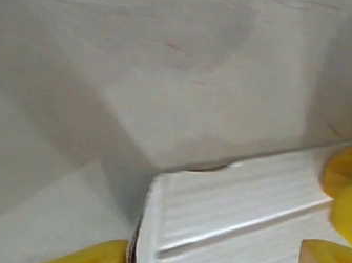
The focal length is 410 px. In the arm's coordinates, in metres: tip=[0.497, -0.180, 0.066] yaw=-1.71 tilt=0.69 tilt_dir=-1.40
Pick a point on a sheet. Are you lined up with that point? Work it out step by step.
Sheet: at (166, 10)
Spot straight below the gripper: (134, 199)
Error right in the image ≈ 0.012 m
Error up in the image ≈ 0.054 m
Image right, in the arm's axes = (cos(yaw), sin(yaw)) = (cos(-1.71), sin(-1.71)) = (-0.139, -0.990)
Image up, in the arm's axes = (-sin(yaw), cos(yaw)) = (0.990, -0.139)
Move = error right * image right + error up * image up = 0.012 * (-0.139, -0.990) + 0.054 * (0.990, -0.139) = (0.052, -0.019) m
Target = tip + move = (0.497, -0.180) + (0.052, -0.019) = (0.549, -0.199) m
Distance to move = sqrt(0.052^2 + (-0.019)^2) = 0.055 m
Lined up (within 0.02 m)? 0.055 >= 0.02, so no
